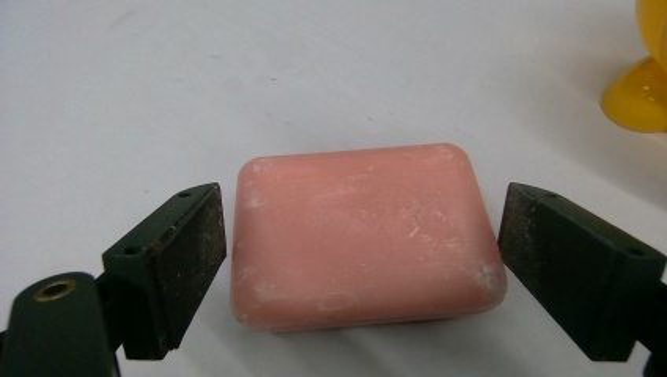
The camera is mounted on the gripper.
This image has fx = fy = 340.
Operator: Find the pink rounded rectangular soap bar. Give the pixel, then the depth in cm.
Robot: <365, 236>, 8.5 cm
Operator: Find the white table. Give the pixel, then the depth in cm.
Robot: <118, 95>, 17.0 cm
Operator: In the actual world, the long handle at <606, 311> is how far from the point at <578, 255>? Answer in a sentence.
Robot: The camera can't see the long handle from here.
